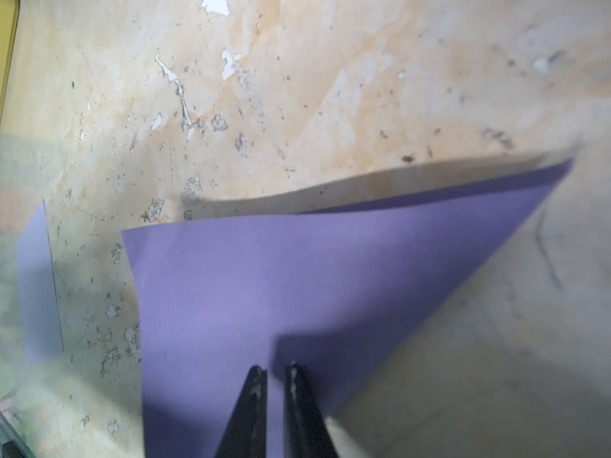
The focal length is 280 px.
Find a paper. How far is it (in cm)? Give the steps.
Position in the image: (33, 251)
Opposite edges: (28, 223), (45, 358)
Size in the image = √((45 − 28)² + (358 − 223)²) = 136 px
Real size ≈ 14.7 cm
Distance from the camera = focal length × real size / size in the image = 280 × 14.7 / 136 = 30.3 cm
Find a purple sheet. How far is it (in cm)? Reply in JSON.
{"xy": [314, 289], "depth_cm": 9.0}
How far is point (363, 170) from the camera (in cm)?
8.5
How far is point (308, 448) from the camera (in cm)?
6.1
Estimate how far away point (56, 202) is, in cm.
26.7
